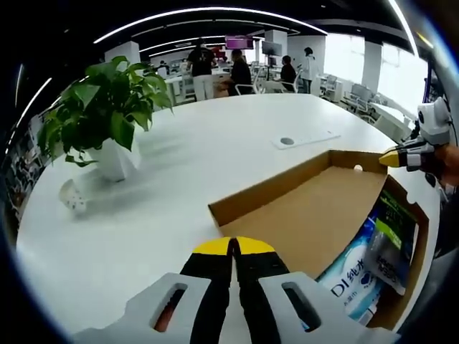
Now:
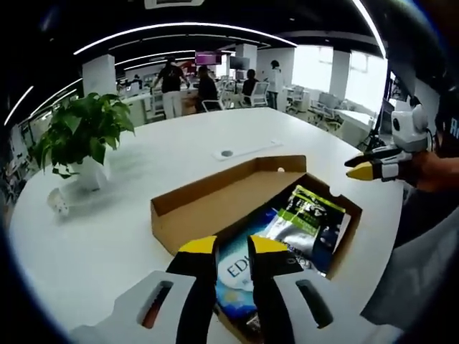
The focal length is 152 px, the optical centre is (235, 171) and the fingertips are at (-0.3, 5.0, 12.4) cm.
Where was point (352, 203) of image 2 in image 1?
[422, 212]
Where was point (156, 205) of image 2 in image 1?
[216, 211]
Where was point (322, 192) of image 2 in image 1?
[400, 198]
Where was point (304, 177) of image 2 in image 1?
[387, 180]
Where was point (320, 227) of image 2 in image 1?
[402, 239]
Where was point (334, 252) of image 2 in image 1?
[410, 265]
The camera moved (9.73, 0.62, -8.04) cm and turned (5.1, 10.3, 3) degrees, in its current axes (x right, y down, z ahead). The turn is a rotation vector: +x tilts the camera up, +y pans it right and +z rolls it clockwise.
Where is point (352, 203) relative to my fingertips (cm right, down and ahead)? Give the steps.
Match in image 1: (422, 212)
Lens distortion: too large to triangulate
Depth by eye: about 22.4 cm
Right of the camera: about 22.6 cm
Down from the camera: about 6.2 cm
From the fingertips = (right, down, depth) - fingertips = (22.6, 6.2, 22.4) - (-0.3, 5.0, 12.4) = (22.9, 1.2, 10.0) cm
Between the fingers? no
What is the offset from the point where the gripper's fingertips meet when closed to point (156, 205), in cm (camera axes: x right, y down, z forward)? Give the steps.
Match in image 1: (216, 211)
Lens distortion: too large to triangulate
Depth by eye: about 27.1 cm
Right of the camera: about -15.8 cm
Down from the camera: about 6.9 cm
From the fingertips = (right, down, depth) - fingertips = (-15.8, 6.9, 27.1) - (-0.3, 5.0, 12.4) = (-15.5, 1.9, 14.7) cm
Between the fingers? no
